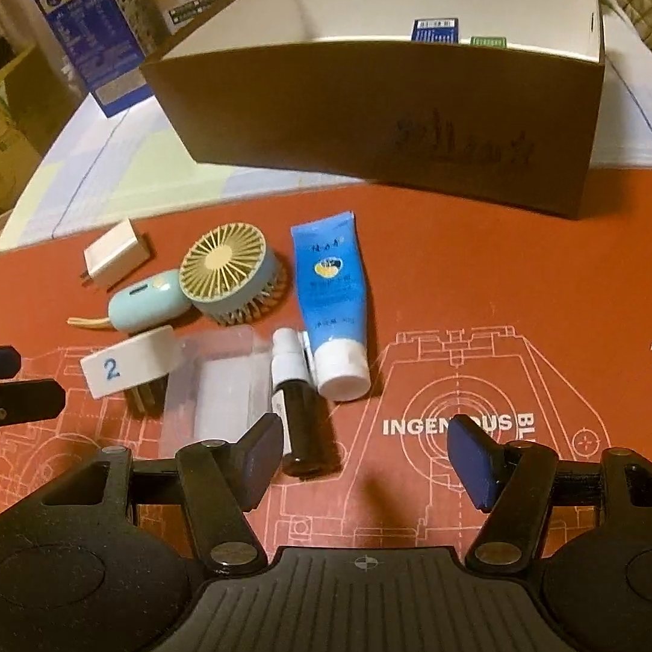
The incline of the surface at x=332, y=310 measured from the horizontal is 23°.
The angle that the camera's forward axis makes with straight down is 33°.
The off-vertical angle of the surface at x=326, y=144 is 2°.
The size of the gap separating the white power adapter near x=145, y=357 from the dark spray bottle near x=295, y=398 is 5.6 cm.
